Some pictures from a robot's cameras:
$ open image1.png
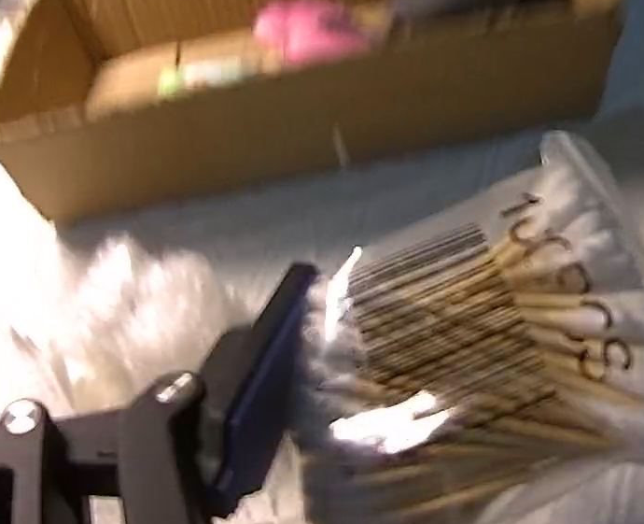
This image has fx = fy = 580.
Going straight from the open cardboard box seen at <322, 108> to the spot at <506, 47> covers 2.6in.
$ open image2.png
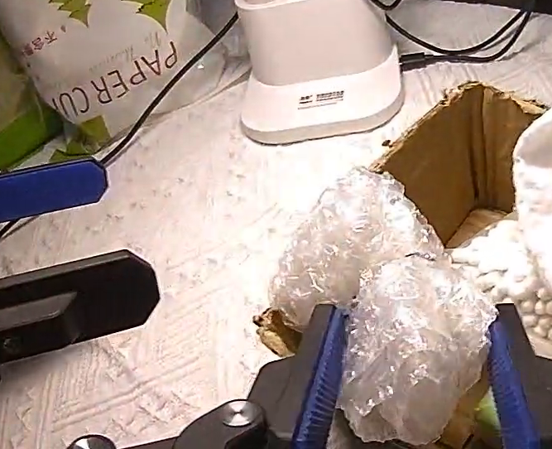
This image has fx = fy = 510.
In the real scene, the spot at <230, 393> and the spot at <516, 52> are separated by 10.6in, point to point.
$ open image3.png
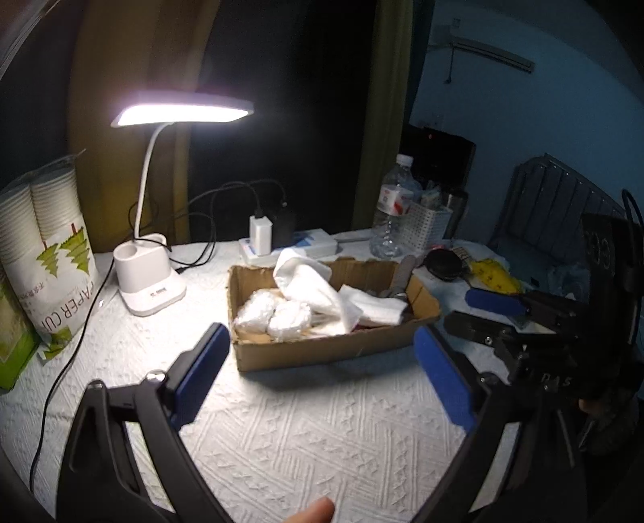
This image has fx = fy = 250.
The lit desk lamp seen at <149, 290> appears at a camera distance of 12.0in.
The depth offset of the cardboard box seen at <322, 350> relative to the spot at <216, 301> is -3.4in.
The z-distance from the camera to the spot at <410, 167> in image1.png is 9.0in.
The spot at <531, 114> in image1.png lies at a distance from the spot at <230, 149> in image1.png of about 4.7in.
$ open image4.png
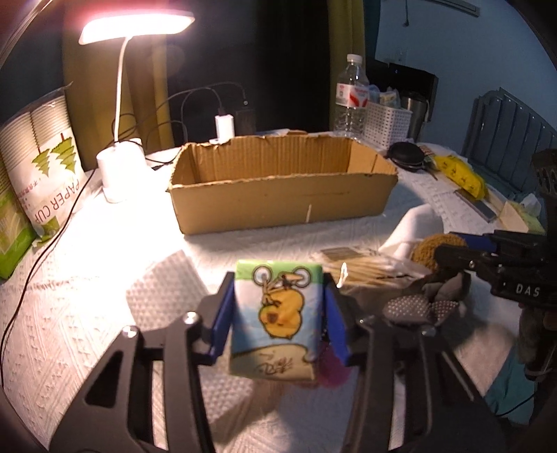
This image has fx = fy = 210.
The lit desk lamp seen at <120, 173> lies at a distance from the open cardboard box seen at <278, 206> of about 11.5in.
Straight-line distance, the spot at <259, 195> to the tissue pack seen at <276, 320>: 5.3in.
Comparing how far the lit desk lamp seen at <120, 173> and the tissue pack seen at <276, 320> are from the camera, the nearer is the tissue pack.
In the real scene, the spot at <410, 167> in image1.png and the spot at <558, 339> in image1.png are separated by 5.9in, point to point.
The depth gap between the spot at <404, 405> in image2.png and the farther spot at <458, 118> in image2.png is 3.2in.
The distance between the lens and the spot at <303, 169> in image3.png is 35.6in.
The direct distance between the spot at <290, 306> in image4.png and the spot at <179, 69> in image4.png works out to 31.8in.
